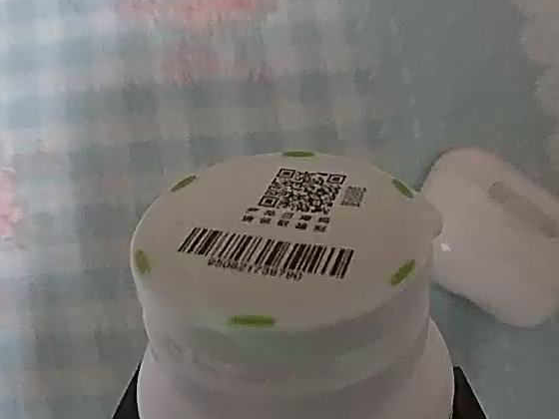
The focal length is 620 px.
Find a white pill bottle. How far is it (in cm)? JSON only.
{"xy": [294, 412], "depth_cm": 7.6}
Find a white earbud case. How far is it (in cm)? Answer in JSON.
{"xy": [504, 247], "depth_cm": 16.7}
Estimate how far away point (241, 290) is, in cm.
7.4
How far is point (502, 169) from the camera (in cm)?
17.1
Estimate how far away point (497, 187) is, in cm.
16.9
